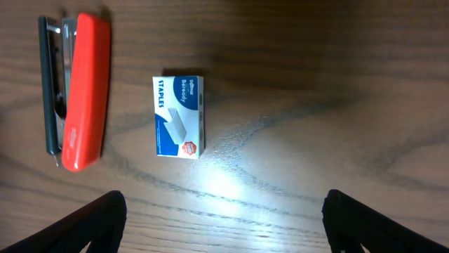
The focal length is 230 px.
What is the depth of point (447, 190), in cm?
14.1
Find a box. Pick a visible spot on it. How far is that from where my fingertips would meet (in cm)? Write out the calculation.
Where the fingertips would meet: at (221, 209), depth ≈ 9.5 cm
Box: at (178, 90), depth ≈ 14.0 cm
Forward = object depth - fingertip depth = 14.0 - 9.5 = 4.5 cm
Right of the fingertips ≈ -2.7 cm
Down from the fingertips ≈ -5.6 cm
Distance = sqrt(forward^2 + right^2 + down^2) = sqrt(4.5^2 + (-2.7)^2 + (-5.6)^2) = 7.7 cm
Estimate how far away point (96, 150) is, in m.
0.163
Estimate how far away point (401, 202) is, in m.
0.147
